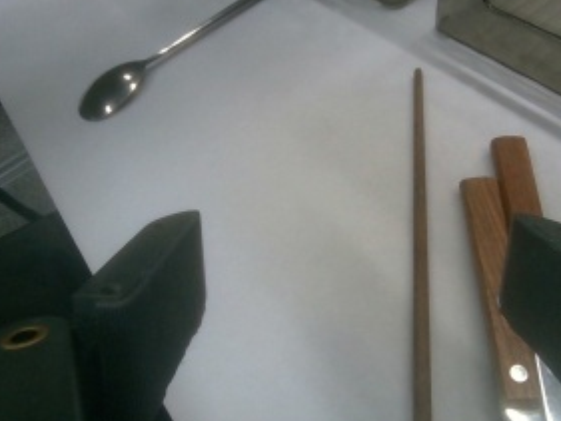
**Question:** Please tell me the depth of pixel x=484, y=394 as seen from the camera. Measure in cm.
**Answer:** 15.1

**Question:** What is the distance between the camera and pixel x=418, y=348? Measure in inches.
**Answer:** 6.4

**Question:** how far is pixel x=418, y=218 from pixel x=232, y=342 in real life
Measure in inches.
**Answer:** 3.8

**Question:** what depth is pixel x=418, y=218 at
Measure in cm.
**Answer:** 19.3

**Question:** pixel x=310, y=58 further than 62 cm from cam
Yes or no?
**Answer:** No

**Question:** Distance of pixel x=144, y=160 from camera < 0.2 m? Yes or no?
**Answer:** No

